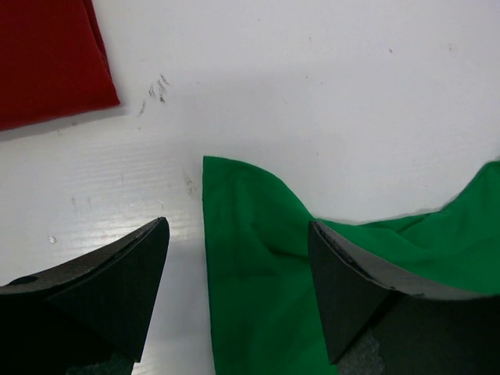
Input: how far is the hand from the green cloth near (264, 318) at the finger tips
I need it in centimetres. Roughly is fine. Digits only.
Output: 12
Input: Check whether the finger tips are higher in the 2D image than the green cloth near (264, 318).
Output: yes
